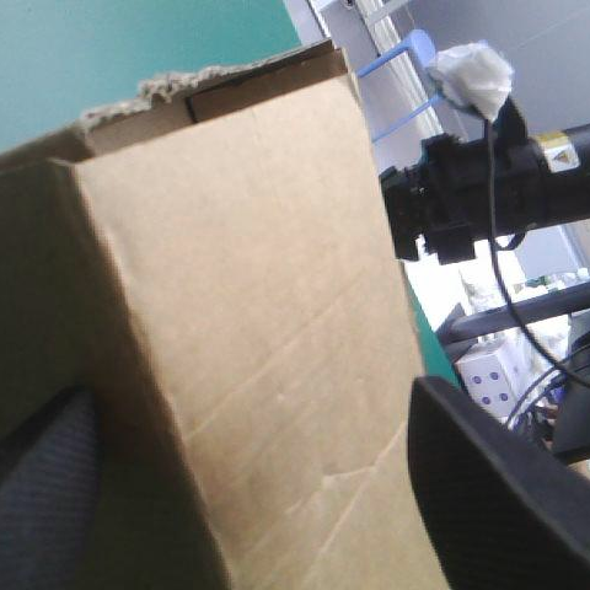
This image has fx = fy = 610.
The distance separating the box at x=180, y=255 from the fingertips is 3.7 cm.
